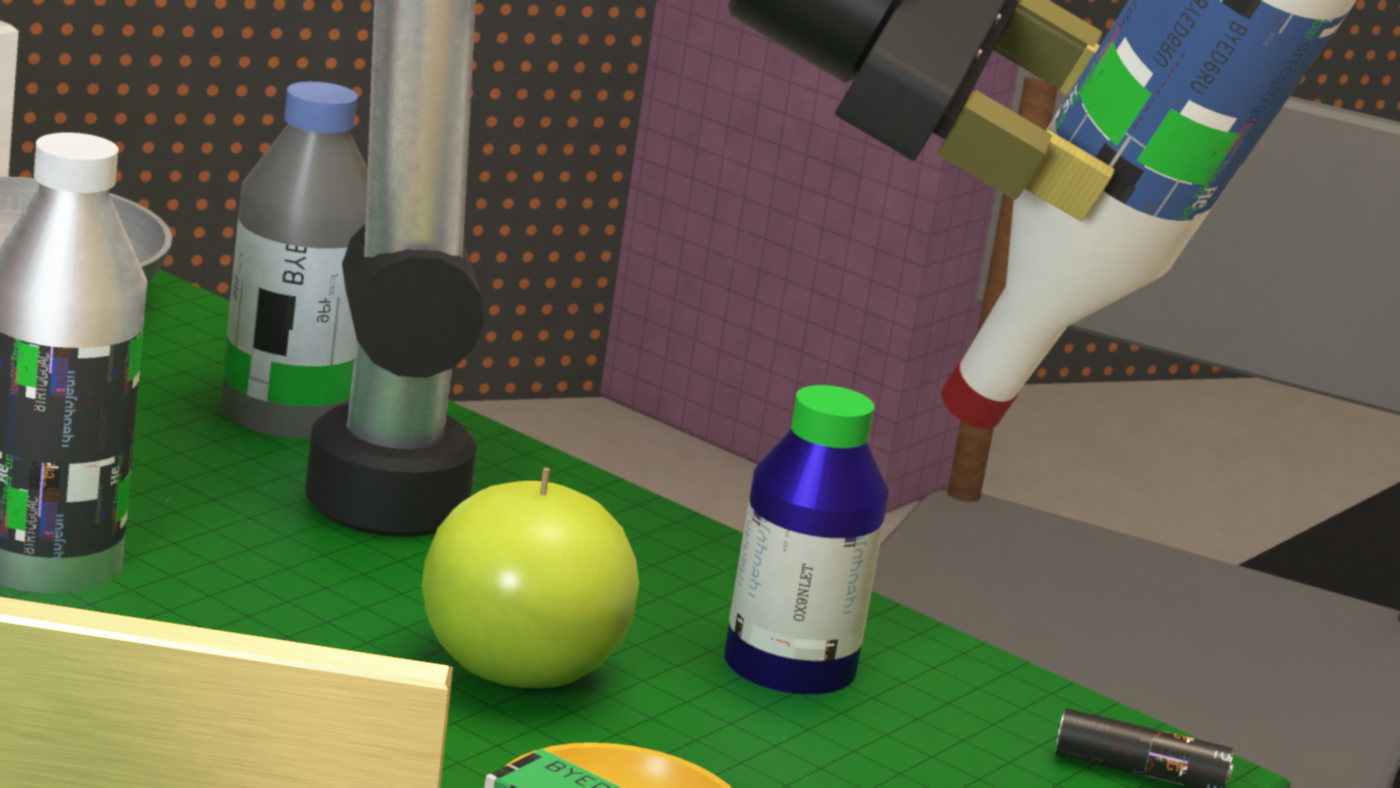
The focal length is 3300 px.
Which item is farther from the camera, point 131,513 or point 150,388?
point 150,388

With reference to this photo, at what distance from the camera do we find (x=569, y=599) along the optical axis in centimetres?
120.9

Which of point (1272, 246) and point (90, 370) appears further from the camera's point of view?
point (1272, 246)

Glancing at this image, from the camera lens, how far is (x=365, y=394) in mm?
1351

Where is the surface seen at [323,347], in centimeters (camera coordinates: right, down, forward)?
(-16.3, -2.0, 142.5)

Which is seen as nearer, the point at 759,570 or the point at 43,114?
the point at 759,570

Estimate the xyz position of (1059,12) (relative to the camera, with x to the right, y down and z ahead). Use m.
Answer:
(0.154, -0.164, 1.415)

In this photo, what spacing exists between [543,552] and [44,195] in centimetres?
22.9

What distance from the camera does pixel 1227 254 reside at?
2.589m

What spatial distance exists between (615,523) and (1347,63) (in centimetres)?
323.1

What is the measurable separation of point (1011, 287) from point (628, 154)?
254.0 centimetres

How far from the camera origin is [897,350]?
148.17 inches

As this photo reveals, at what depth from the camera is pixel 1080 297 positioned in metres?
1.394

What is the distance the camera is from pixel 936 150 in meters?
3.673

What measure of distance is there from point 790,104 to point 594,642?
2.600 meters

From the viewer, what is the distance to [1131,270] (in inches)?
54.12

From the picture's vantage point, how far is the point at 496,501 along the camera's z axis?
1.227 m
